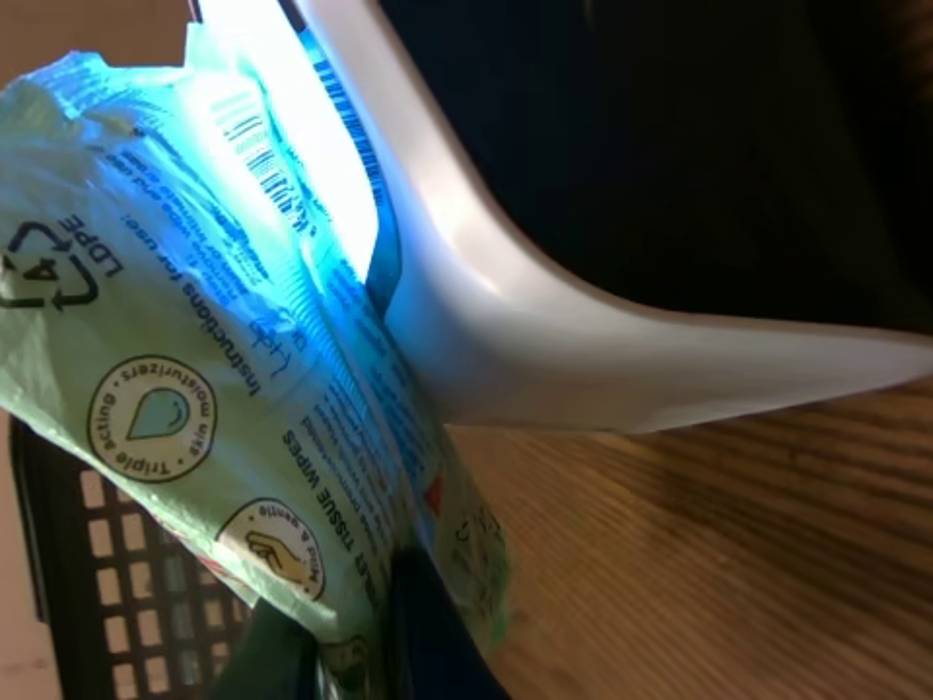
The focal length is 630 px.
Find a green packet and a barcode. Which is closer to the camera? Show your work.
Green packet: pixel (72, 249), depth ≈ 7.0 cm
Barcode: pixel (240, 115), depth ≈ 9.2 cm
Comparison: 7.0 < 9.2
Closer: green packet
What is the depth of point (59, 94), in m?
0.083
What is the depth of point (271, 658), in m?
0.062
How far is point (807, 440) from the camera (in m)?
0.101
